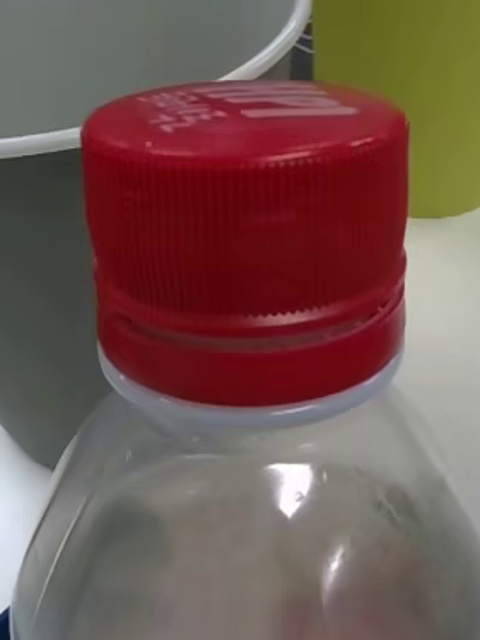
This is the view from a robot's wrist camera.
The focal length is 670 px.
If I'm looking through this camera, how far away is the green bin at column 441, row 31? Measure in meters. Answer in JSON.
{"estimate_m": 0.401}

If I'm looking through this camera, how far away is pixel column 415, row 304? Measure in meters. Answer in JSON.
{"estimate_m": 0.457}

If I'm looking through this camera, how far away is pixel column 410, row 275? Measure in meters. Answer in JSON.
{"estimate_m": 0.476}

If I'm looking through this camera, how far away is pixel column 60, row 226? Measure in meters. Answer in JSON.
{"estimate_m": 0.217}

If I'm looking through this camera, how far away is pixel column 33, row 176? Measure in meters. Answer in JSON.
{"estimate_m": 0.199}

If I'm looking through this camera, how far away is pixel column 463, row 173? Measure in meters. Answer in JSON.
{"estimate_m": 0.489}

